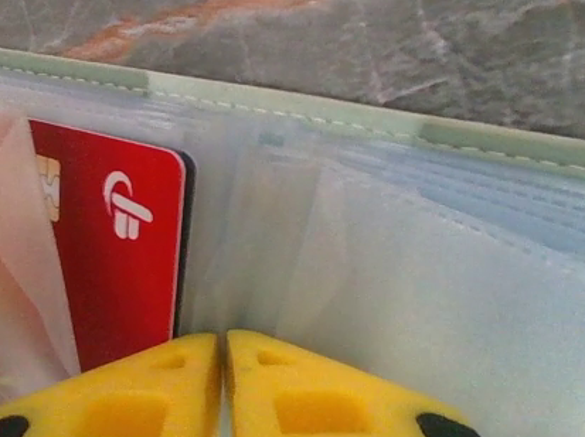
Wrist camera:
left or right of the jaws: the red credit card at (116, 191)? left
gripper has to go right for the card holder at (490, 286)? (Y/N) Y
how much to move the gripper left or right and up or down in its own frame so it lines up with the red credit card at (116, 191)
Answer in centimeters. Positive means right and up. (-1.6, 2.8)
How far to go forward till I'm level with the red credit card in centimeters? 0.7
